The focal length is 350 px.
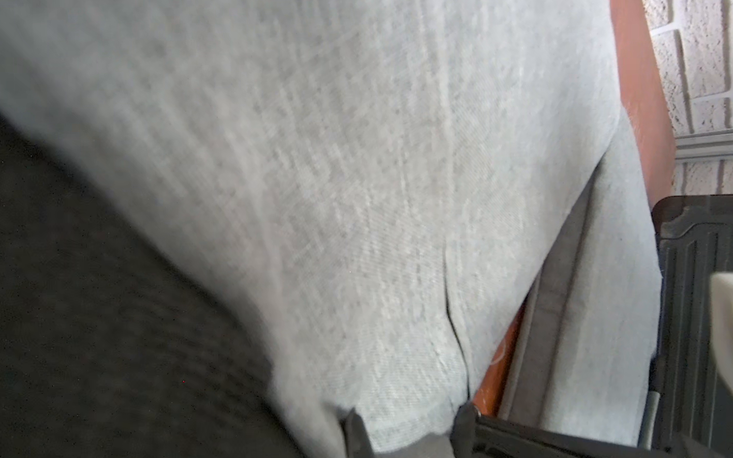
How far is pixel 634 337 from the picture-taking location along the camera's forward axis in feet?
1.044

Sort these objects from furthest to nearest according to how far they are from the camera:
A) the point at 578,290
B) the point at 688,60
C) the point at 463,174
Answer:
the point at 688,60 → the point at 578,290 → the point at 463,174

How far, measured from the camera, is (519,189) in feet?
0.552

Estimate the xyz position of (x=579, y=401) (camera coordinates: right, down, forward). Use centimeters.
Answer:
(13.4, 10.2, 23.3)

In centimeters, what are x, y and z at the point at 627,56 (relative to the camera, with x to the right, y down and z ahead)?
(27.2, -17.0, 38.4)

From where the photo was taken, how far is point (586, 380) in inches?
9.42

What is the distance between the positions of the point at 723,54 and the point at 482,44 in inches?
23.21

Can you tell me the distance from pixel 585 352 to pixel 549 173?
11.5 centimetres

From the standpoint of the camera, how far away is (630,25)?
382 mm

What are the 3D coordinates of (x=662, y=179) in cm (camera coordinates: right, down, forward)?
(45.8, -7.4, 57.7)

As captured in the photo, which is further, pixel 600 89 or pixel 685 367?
pixel 685 367

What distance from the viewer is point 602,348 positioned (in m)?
0.257

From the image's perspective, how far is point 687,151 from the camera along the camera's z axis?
65.0cm

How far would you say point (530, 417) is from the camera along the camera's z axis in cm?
21.6

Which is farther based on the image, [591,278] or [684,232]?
[684,232]

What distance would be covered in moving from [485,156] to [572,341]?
149 mm

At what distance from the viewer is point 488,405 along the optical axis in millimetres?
218

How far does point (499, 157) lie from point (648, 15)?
1.621 feet

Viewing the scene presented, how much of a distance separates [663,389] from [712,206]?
0.223m

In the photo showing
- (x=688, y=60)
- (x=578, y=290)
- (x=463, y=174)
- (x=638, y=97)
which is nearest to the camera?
(x=463, y=174)

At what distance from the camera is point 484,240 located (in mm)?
147

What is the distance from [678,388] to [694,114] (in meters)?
0.406

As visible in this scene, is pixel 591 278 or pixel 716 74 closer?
pixel 591 278
